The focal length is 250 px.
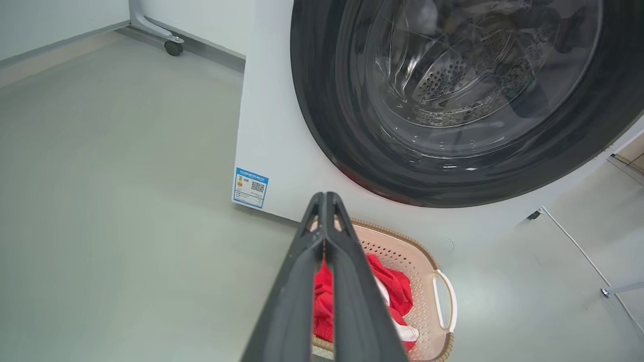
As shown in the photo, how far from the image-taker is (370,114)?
1.260 ft

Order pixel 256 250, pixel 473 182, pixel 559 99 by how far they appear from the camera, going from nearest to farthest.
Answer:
pixel 559 99
pixel 473 182
pixel 256 250

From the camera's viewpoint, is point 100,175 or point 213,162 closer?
point 100,175

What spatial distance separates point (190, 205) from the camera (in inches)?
22.29

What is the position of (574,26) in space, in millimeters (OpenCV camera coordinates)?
(326, -214, 291)

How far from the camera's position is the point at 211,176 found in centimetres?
64.1

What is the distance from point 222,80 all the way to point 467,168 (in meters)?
0.939

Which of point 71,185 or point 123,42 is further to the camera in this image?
point 123,42

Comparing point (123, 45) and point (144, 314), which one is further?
point (123, 45)

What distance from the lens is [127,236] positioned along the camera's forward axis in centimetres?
47.4

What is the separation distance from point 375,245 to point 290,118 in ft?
1.030

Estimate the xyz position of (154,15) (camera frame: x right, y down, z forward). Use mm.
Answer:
(-693, -734, 975)

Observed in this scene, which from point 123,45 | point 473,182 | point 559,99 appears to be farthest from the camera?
point 123,45

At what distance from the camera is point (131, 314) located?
39.1 cm

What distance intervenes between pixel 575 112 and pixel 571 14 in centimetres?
13.6

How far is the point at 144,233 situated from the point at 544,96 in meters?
0.748

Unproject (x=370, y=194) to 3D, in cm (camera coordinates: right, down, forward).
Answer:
(9.8, 0.5, 49.9)

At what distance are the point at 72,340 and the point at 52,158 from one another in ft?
1.357

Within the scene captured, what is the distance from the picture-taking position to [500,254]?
0.863 m

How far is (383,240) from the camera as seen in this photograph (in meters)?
0.518

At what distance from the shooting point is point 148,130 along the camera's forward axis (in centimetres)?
66.9

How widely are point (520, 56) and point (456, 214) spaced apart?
0.976 feet

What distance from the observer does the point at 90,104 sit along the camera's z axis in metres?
0.653
